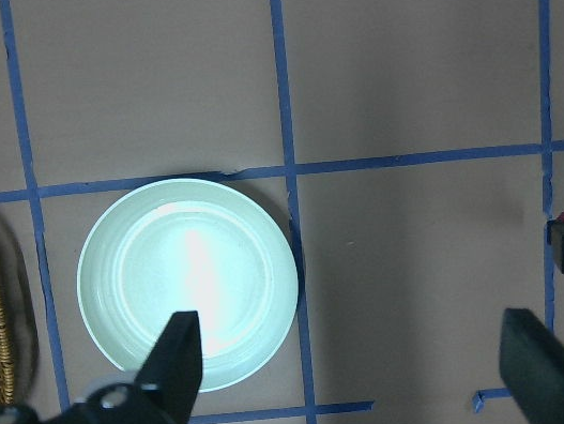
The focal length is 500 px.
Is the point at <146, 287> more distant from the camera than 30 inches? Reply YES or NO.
NO

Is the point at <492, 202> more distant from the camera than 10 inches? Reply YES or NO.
YES

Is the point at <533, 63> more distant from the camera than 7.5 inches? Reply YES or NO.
YES

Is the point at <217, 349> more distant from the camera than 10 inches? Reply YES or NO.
YES

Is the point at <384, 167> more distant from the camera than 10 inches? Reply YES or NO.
YES

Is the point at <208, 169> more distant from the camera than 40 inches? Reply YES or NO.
NO

